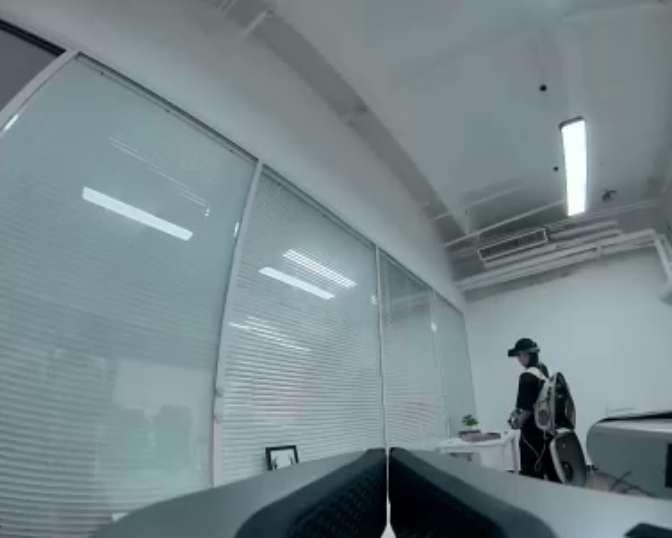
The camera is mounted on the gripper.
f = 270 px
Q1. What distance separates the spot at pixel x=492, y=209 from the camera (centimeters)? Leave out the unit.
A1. 304.0

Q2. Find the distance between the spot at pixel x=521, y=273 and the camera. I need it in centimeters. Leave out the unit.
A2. 309.6

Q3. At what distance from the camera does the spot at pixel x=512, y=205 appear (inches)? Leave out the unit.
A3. 114.8

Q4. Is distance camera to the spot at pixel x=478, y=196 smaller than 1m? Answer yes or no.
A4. no

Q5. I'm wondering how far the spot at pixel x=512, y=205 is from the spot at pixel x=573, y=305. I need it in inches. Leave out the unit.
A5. 60.4

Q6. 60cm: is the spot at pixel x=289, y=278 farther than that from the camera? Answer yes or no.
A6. yes

